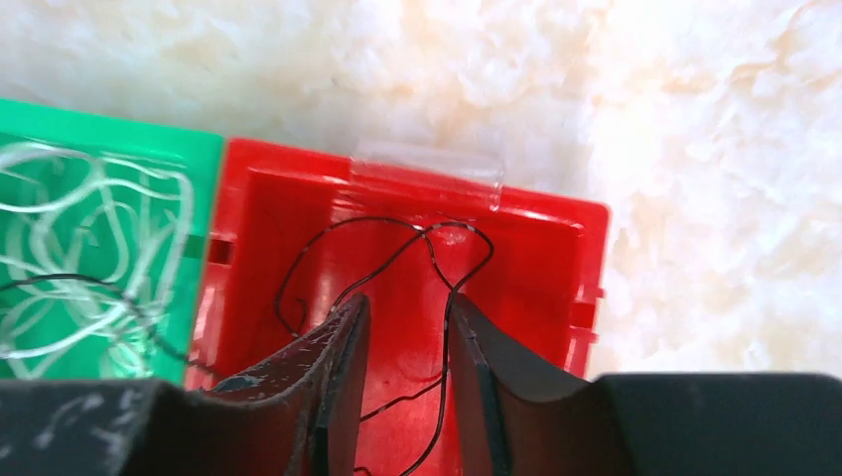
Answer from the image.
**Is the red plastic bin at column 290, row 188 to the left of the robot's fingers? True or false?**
True

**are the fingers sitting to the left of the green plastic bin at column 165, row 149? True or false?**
False

